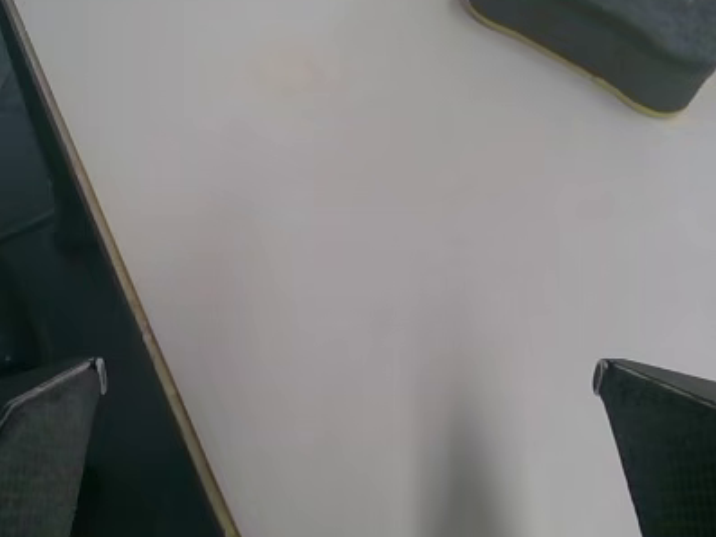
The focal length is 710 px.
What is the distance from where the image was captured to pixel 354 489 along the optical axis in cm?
12.9

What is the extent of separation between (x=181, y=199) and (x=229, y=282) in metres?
0.026

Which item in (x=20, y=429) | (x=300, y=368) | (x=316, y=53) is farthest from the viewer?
(x=316, y=53)

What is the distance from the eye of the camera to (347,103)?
189 millimetres

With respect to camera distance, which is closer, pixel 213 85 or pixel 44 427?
pixel 44 427

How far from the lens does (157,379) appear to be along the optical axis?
14.2cm

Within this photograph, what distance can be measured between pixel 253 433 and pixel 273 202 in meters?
0.058

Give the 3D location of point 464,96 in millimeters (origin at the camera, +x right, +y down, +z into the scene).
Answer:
(28, -46, 196)

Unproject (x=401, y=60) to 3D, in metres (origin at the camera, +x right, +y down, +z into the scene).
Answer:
(0.012, -0.057, 0.201)

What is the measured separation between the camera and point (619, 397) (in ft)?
0.323

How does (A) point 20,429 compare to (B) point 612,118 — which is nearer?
(A) point 20,429

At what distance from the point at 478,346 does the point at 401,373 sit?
0.018m

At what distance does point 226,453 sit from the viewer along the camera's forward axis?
0.428 feet

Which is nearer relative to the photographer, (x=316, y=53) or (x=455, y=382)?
(x=455, y=382)

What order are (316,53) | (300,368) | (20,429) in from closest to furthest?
(20,429), (300,368), (316,53)

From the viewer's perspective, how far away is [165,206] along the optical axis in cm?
16.3

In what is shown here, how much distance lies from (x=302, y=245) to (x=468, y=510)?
6.7 cm

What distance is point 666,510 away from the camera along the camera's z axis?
0.281ft

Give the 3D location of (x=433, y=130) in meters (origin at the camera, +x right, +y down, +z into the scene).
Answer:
(0.019, -0.035, 0.187)

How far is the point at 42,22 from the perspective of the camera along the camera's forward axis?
0.640 feet

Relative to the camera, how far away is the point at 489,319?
15.4 centimetres

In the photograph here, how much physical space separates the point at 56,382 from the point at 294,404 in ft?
0.197
